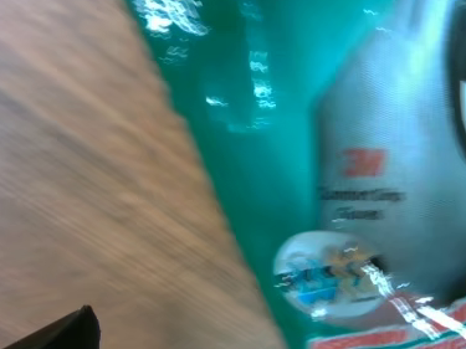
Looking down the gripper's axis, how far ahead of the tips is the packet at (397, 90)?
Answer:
Around 5.7 cm forward.
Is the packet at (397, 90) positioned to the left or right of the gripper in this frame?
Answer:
Right, no doubt.
